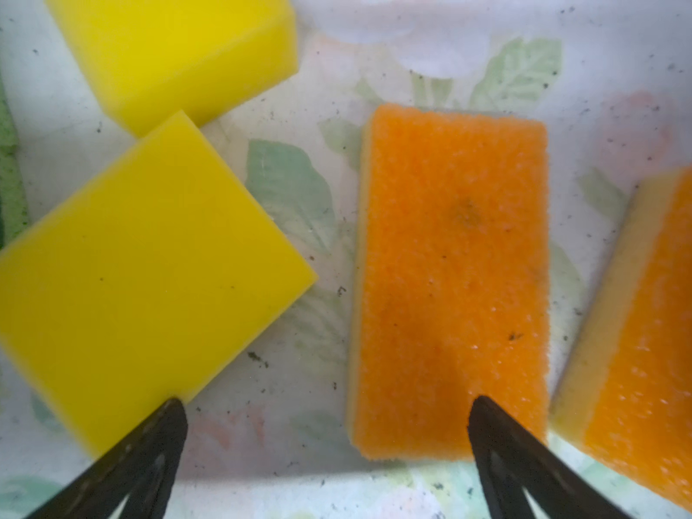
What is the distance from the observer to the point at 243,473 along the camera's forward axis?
11.4 centimetres

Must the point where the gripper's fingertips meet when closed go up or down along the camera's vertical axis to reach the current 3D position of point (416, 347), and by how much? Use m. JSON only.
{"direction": "up", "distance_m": 0.020}

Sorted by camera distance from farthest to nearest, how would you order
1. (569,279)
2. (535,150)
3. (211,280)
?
1. (569,279)
2. (535,150)
3. (211,280)

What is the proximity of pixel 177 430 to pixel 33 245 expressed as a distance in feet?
0.230

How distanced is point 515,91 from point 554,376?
119 millimetres

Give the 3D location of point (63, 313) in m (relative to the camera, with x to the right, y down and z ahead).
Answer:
(-0.088, 0.016, 0.086)

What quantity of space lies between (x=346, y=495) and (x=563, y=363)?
10.5cm

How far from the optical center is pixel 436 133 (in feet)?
0.353

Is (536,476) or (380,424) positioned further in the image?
(380,424)

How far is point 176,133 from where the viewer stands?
91 mm

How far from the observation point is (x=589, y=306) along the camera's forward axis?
0.135m

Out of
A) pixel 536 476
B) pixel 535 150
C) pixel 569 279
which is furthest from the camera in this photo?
pixel 569 279

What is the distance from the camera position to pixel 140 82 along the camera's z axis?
87mm

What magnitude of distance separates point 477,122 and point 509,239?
4.3 centimetres

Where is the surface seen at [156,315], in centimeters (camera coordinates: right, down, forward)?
(-6.0, 1.6, 8.9)

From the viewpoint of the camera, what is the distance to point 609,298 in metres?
0.130

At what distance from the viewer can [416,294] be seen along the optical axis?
0.105 m

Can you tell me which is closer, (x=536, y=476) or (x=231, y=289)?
(x=536, y=476)

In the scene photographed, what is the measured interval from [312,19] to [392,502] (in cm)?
19.3

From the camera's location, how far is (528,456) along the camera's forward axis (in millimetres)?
74

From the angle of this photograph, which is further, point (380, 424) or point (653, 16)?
point (653, 16)

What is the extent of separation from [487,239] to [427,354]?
0.044 meters

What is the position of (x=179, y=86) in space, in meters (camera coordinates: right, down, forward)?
(-0.056, -0.054, 0.092)

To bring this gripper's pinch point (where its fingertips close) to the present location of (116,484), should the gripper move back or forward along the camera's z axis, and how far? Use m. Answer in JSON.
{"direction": "back", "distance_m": 0.031}

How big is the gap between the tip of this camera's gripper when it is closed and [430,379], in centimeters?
3.7

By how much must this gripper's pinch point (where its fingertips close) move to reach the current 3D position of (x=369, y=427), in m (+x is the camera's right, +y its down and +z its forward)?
(0.014, 0.005, 0.005)

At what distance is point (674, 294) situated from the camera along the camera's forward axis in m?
0.117
